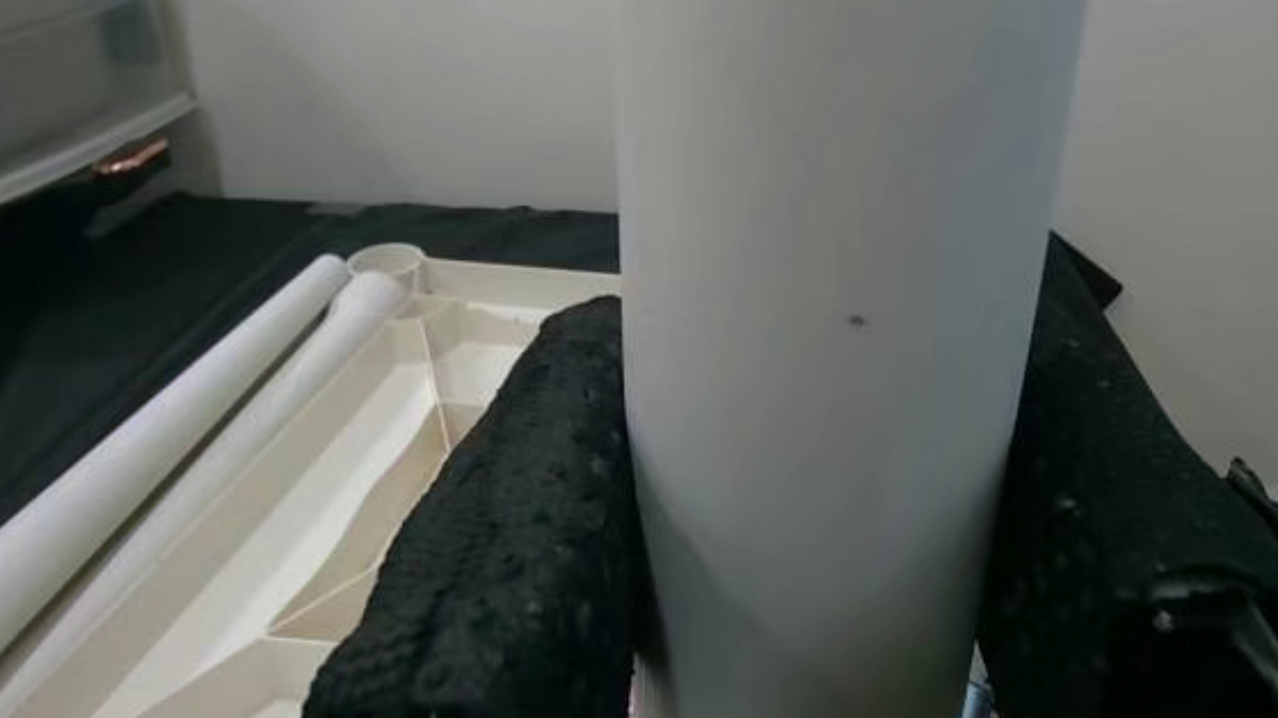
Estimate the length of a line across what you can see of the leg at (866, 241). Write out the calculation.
Real size: about 2.9 cm
Edges: (623, 239), (1046, 244)
Size in pixels = sqrt((1046 - 623)^2 + (244 - 239)^2) = 423 px
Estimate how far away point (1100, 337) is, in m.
0.08
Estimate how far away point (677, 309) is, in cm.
6.3
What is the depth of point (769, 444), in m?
0.06
